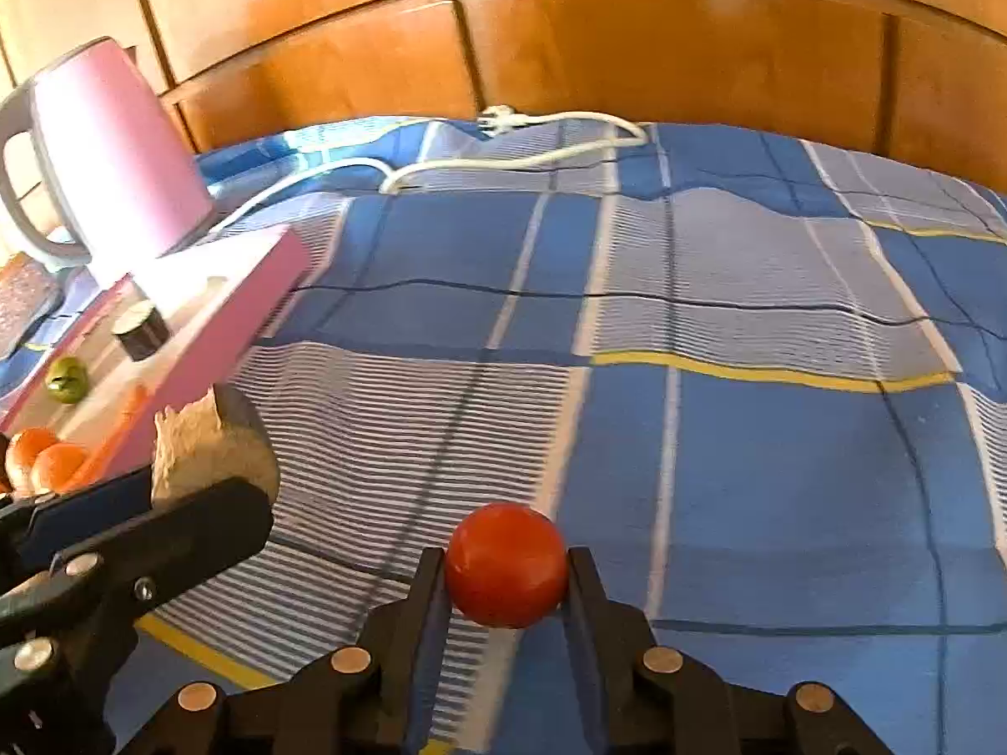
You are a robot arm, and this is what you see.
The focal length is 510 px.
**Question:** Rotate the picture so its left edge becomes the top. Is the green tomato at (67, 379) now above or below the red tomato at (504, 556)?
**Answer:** Above

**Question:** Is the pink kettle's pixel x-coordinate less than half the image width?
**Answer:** Yes

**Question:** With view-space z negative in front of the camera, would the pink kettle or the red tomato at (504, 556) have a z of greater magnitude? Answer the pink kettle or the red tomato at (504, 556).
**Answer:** The pink kettle

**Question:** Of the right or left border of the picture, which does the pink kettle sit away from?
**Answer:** Right

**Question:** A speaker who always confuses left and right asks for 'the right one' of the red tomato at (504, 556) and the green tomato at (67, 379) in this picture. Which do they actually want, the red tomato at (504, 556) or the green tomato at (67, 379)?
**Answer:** The green tomato

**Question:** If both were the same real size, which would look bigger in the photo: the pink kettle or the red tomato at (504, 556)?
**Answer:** The red tomato

